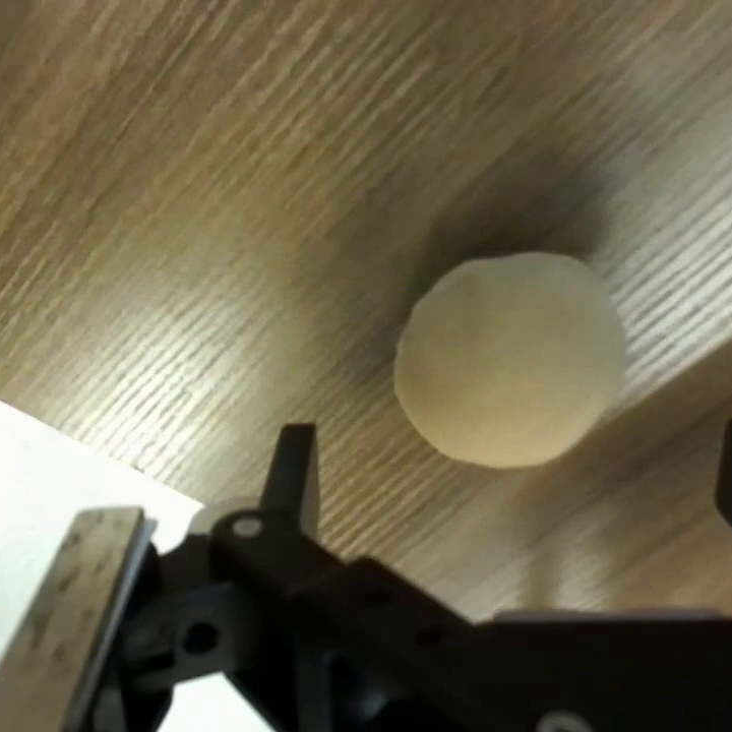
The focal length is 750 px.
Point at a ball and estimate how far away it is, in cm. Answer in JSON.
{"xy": [510, 362], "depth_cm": 15.0}
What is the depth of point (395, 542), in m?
0.241
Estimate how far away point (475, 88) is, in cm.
15.6
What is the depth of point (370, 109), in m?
0.157
